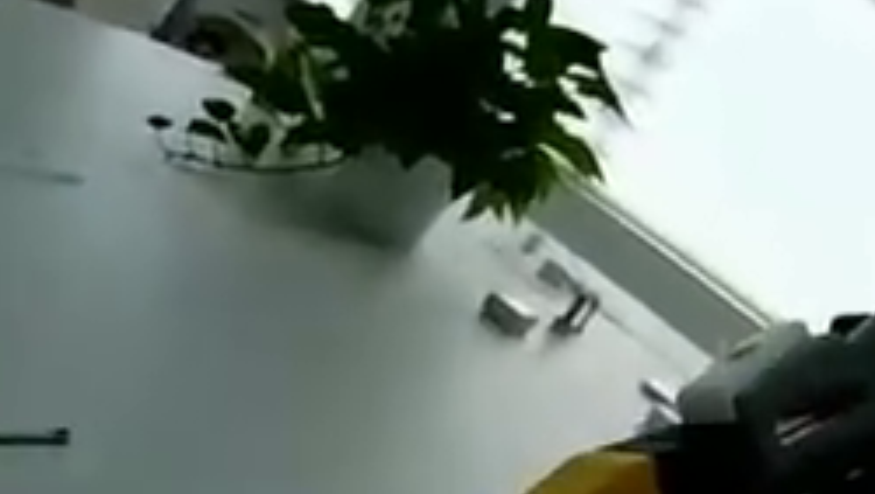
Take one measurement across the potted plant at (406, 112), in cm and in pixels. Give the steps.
Physical span ≈ 38.5 cm
Edges: (289, 7), (521, 215)
Apparent span = √((521 - 289)² + (215 - 7)²) = 312 px
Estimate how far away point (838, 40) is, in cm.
213.8
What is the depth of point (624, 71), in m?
2.487
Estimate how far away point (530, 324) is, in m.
0.906
